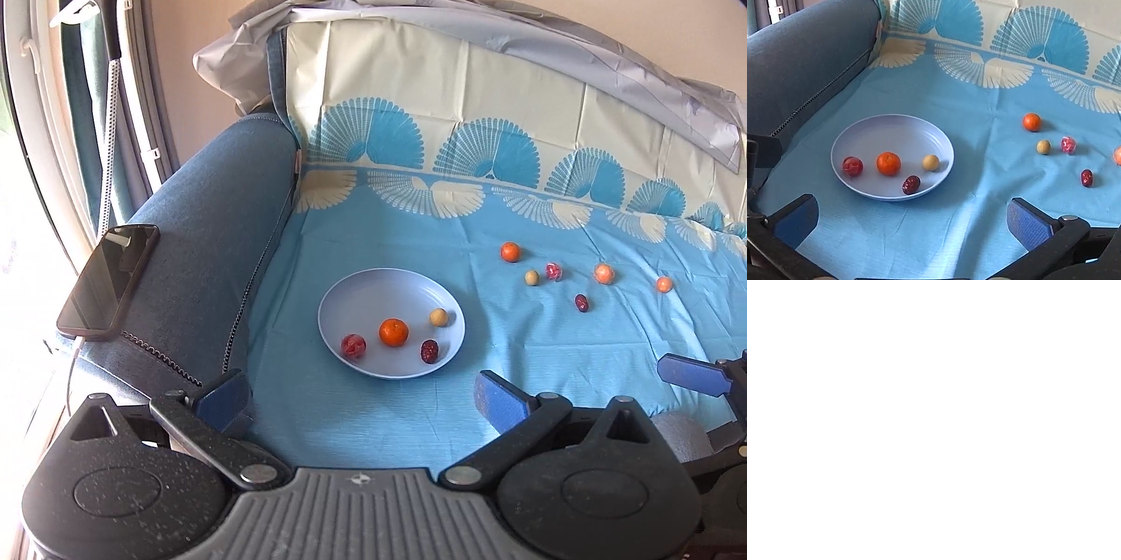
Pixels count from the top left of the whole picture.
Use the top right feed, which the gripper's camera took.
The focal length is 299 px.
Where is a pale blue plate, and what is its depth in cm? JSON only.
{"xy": [876, 129], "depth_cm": 53.9}
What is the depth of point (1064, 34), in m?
0.687
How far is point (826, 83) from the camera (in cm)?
61.7
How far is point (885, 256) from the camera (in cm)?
35.9
